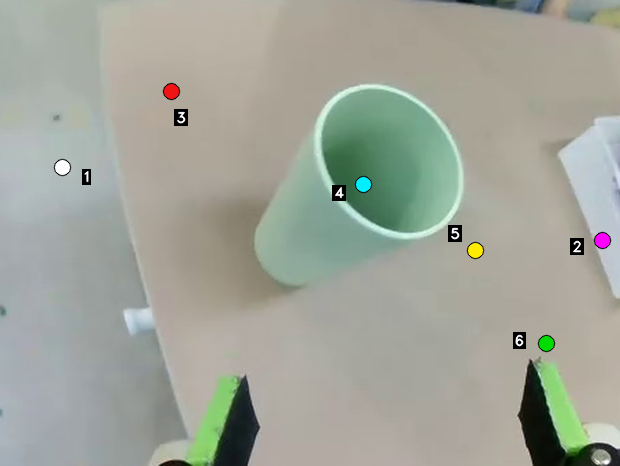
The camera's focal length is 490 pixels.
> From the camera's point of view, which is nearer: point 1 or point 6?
point 6
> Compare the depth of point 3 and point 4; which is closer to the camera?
point 4
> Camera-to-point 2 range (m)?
0.510
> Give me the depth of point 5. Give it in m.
0.455
